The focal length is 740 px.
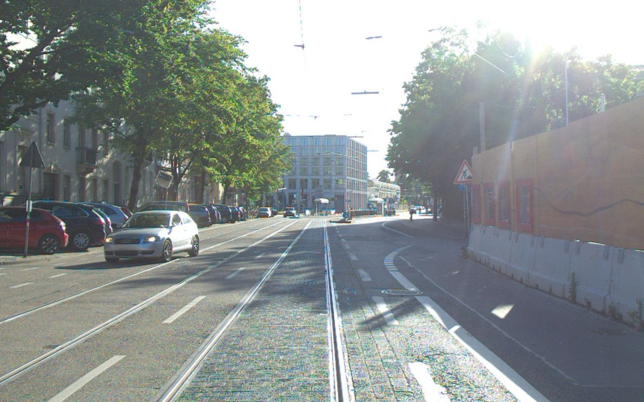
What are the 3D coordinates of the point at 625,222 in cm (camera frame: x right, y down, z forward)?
(451, 31, 1082)

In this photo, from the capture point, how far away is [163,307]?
10.9 meters

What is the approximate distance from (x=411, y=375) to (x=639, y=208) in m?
5.43

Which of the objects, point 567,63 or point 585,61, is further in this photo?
point 585,61

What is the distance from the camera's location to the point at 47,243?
23756 millimetres

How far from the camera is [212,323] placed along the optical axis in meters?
9.60

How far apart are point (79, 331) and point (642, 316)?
24.1 ft

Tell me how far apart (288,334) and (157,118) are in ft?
111

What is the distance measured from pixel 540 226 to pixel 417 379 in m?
9.59

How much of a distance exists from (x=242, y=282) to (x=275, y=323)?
5.12m

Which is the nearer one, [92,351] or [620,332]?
[92,351]

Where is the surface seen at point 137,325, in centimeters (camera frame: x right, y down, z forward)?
(-232, 149, 930)

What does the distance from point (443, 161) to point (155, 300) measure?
127ft

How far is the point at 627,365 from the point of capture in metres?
7.08

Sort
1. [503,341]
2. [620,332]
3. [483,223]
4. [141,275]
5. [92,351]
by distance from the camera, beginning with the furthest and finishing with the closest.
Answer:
[483,223] > [141,275] > [620,332] > [503,341] > [92,351]

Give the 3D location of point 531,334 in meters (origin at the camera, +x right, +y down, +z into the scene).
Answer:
(2.53, 1.54, 8.80)

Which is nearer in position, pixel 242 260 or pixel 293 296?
pixel 293 296

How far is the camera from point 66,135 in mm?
43736

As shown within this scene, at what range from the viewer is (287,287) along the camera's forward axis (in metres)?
13.6

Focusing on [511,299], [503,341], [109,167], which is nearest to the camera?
[503,341]

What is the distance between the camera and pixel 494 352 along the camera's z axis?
7620 millimetres

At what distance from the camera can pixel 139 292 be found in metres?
12.7

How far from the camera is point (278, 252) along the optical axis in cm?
2366
